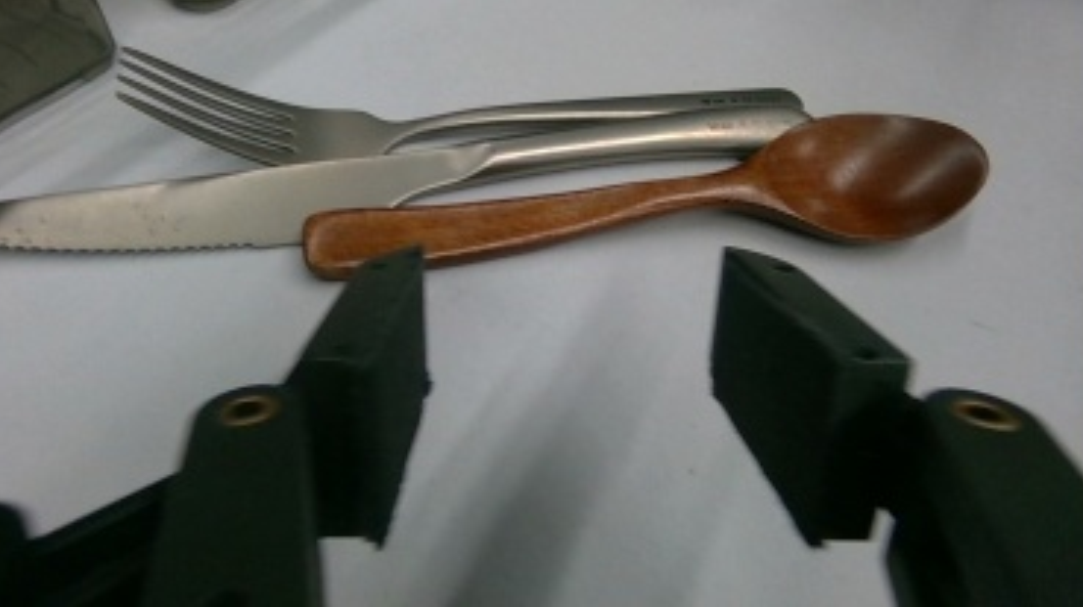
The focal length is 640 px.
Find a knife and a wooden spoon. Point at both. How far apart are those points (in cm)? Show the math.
Knife: pixel (242, 209), depth: about 14.9 cm
Wooden spoon: pixel (864, 177), depth: about 17.2 cm
Offset across the image: about 15.9 cm
Depth offset = 17.2 - 14.9 = 2.3 cm
Straight-line distance = sqrt(offset across the image^2 + depth offset^2) = sqrt(15.9^2 + 2.3^2) = 16.1 cm
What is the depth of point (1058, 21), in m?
0.27
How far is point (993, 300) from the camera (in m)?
0.17
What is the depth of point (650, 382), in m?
0.14
